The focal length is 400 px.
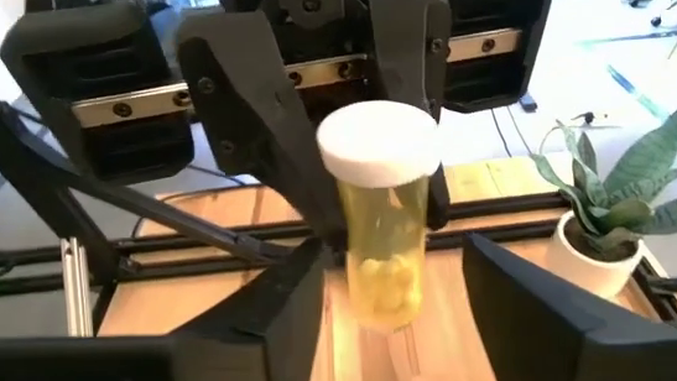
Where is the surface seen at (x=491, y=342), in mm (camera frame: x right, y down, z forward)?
(34, 34, 87)

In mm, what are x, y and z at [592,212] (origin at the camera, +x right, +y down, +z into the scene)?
(269, 23, 408)

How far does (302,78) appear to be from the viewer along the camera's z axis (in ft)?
0.474

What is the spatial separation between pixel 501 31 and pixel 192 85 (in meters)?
0.121

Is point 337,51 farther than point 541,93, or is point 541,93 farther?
point 541,93

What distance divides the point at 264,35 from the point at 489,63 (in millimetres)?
99

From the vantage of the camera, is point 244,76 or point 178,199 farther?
point 178,199

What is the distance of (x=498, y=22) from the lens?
0.518 ft

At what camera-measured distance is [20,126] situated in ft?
1.411

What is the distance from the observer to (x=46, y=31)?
0.400ft

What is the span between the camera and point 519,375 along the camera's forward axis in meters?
0.076

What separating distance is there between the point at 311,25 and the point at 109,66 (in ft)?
0.218

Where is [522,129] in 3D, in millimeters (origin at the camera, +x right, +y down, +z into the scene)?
(1019, -338, 2147)

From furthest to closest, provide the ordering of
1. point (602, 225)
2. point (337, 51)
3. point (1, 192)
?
1. point (1, 192)
2. point (602, 225)
3. point (337, 51)

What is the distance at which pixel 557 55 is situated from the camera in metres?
2.718

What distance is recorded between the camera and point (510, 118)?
223.8 cm

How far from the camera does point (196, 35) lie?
0.394ft

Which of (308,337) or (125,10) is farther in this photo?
(125,10)

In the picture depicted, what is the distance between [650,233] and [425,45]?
16.55 inches

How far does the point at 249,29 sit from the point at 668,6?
4.008 meters

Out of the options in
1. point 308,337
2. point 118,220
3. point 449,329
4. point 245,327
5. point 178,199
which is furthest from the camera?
point 178,199

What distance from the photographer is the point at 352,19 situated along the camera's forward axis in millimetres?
140
